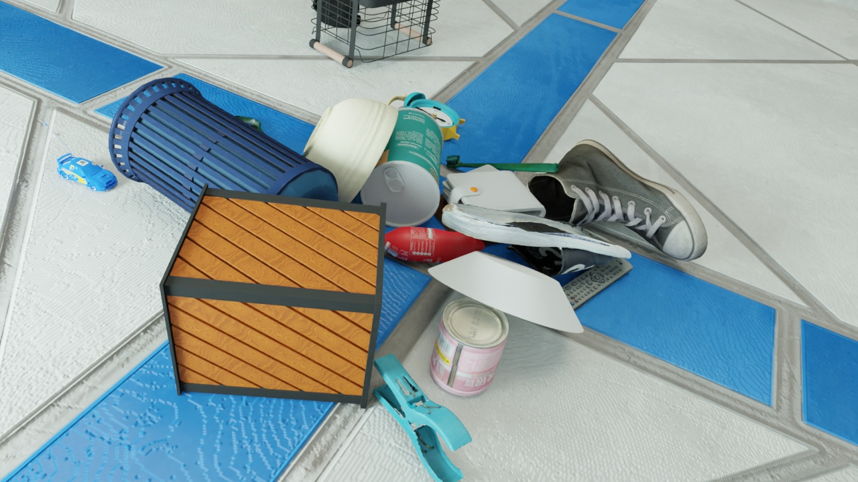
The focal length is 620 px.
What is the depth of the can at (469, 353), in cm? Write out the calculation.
Edges: (481, 303), (451, 393)
Real size parallel to the image plane ~ 9.4 cm
Apparent size = sqrt((481 - 451)**2 + (393 - 303)**2) = 95 px
Depth = focal length * real size / apparent size = 620 * 9.4 / 95 = 61.3 cm
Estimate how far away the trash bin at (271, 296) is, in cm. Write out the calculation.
Edges: (160, 288), (382, 288)
Real size parallel to the image plane ~ 21.0 cm
Apparent size = 382 - 160 = 222 px
Depth = focal length * real size / apparent size = 620 * 21.0 / 222 = 58.6 cm
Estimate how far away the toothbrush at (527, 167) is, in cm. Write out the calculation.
Edges: (446, 162), (558, 166)
Real size parallel to the image plane ~ 15.9 cm
Apparent size = sqrt((558 - 446)**2 + (166 - 162)**2) = 112 px
Depth = focal length * real size / apparent size = 620 * 15.9 / 112 = 88.0 cm
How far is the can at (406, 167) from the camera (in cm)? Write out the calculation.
Edges: (435, 121), (386, 224)
Real size parallel to the image plane ~ 15.2 cm
Apparent size = sqrt((435 - 386)**2 + (224 - 121)**2) = 114 px
Depth = focal length * real size / apparent size = 620 * 15.2 / 114 = 82.7 cm
